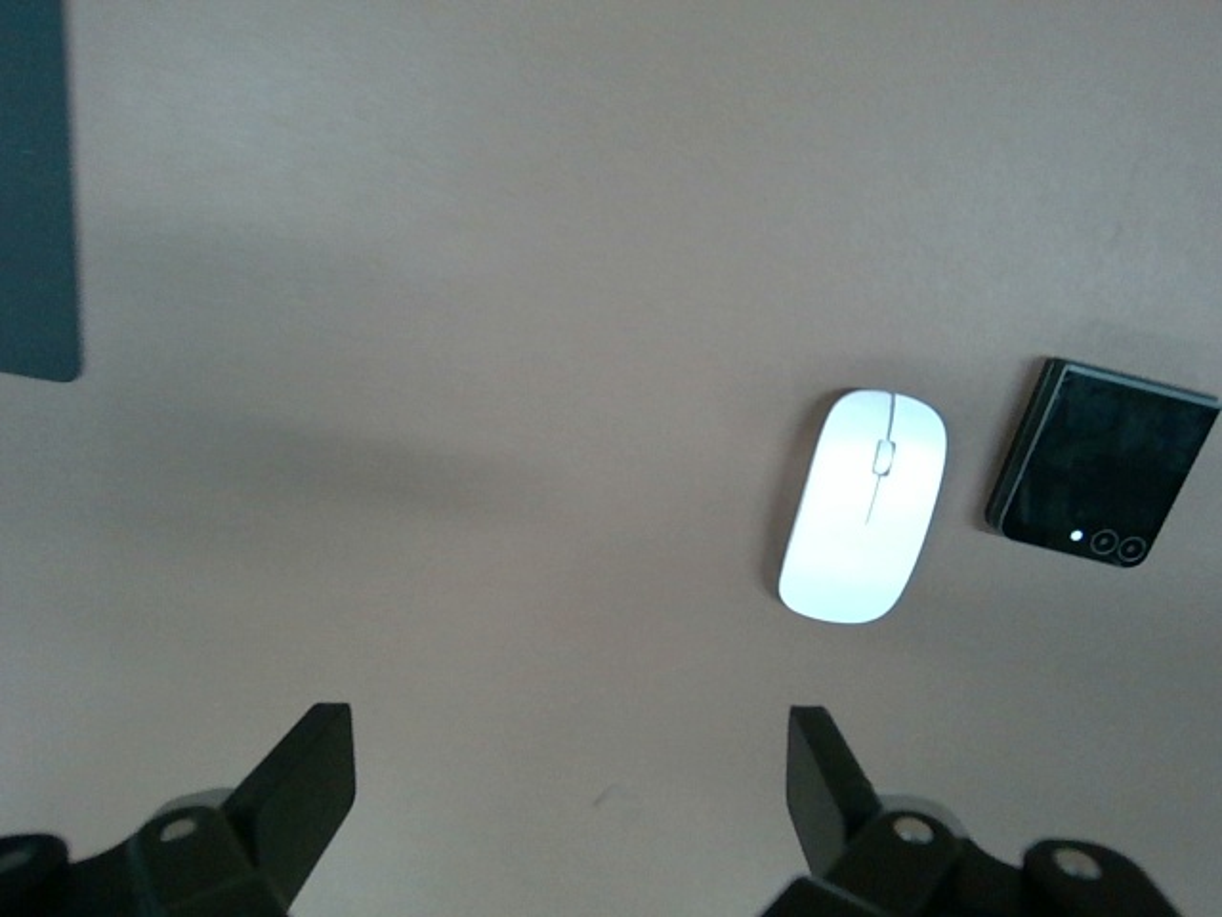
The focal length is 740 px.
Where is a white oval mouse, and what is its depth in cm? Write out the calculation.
Pixel: (862, 505)
Opposite edges: (833, 622), (898, 396)
Apparent size = √((898 - 833)² + (622 - 396)²) = 235 px
Physical size ≈ 11.0 cm
Distance = focal length · physical size / apparent size = 740 · 11.0 / 235 = 34.6 cm
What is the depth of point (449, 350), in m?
0.34
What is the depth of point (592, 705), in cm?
38.7
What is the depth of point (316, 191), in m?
0.32
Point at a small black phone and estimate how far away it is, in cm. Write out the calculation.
Pixel: (1106, 470)
Opposite edges: (1065, 553), (1135, 377)
Apparent size = √((1135 - 1065)² + (553 - 377)²) = 189 px
Physical size ≈ 8.3 cm
Distance = focal length · physical size / apparent size = 740 · 8.3 / 189 = 32.5 cm
